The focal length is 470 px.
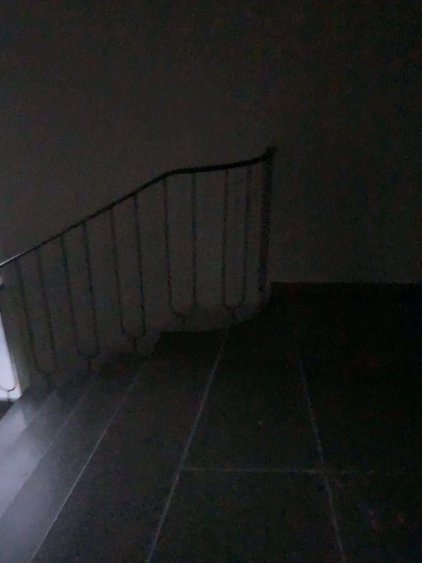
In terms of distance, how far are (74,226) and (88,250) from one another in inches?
6.7

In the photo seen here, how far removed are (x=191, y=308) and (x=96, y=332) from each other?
0.70 m

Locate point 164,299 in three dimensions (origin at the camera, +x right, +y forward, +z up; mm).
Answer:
(-294, 3061, -154)

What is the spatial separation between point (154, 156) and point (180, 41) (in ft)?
2.01

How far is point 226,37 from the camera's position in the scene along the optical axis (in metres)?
2.44

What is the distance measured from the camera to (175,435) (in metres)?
1.92

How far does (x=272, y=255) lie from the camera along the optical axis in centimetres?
296

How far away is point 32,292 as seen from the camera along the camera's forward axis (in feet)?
10.3

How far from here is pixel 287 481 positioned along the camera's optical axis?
1.71 metres

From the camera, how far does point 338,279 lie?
3.02 m

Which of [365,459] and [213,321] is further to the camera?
[213,321]

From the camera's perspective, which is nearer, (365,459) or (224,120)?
(365,459)

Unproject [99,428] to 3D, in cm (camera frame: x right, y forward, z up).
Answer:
(-50, 212, -69)

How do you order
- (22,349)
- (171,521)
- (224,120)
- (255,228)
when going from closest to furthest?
1. (171,521)
2. (224,120)
3. (255,228)
4. (22,349)

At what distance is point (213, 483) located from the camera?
171 centimetres

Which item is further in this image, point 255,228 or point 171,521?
point 255,228

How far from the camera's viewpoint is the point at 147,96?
2.58m

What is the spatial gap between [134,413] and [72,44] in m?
1.91

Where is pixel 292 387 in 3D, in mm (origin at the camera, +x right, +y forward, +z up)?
(382, 2188, -519)

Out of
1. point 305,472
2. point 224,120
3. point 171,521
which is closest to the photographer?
point 171,521

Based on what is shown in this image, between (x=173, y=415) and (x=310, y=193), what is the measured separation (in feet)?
4.95

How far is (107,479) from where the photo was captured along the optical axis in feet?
5.65

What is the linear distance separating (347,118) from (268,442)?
175 cm
